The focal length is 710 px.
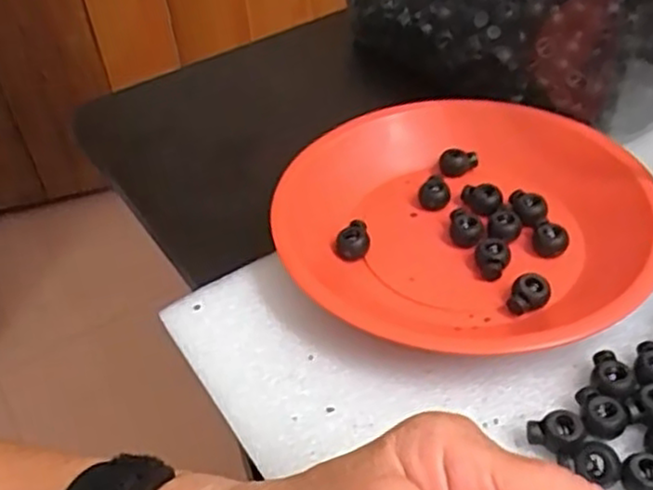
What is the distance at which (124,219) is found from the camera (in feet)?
5.31

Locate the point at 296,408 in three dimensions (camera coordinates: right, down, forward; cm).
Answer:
(-1.3, 7.2, 31.5)

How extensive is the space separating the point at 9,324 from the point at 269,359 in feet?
4.04

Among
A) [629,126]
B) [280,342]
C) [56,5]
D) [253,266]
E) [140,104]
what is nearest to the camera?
[280,342]

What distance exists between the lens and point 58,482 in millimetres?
266

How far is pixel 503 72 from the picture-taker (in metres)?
0.46

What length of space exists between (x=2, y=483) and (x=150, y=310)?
4.022 feet

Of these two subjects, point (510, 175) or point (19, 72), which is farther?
point (19, 72)

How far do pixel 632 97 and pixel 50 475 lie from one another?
37.2 centimetres

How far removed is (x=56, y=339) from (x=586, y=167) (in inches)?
48.94

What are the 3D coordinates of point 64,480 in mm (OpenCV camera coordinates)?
(-99, 88, 266)

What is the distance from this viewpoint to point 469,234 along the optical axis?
375 millimetres

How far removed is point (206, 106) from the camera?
0.53 meters

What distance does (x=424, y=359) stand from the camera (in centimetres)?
33.0

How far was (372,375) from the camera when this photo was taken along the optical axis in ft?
1.06

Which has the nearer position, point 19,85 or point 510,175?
point 510,175

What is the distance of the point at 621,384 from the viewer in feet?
0.99

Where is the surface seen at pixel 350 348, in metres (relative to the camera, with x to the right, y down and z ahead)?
(0.011, 0.049, 0.336)

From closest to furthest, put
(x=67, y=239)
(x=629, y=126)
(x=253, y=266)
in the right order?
(x=253, y=266)
(x=629, y=126)
(x=67, y=239)

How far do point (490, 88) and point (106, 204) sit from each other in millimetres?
1313

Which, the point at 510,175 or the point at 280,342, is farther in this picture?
the point at 510,175

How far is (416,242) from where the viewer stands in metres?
0.38

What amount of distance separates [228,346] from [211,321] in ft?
0.06
